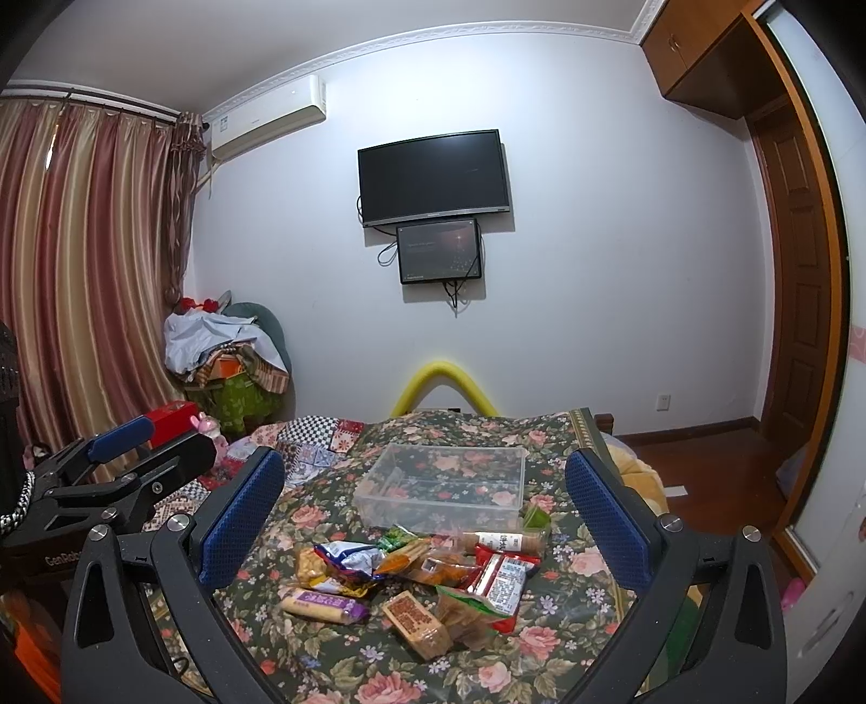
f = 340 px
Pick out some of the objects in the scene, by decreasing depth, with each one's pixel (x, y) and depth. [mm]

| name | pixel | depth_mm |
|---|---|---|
| yellow foam tube | [481, 403] | 1710 |
| wall-mounted black television | [464, 173] | 1411 |
| white air conditioner | [294, 105] | 1399 |
| clear plastic bin | [423, 489] | 594 |
| red snack bag | [484, 554] | 385 |
| brown rectangular snack package | [422, 631] | 247 |

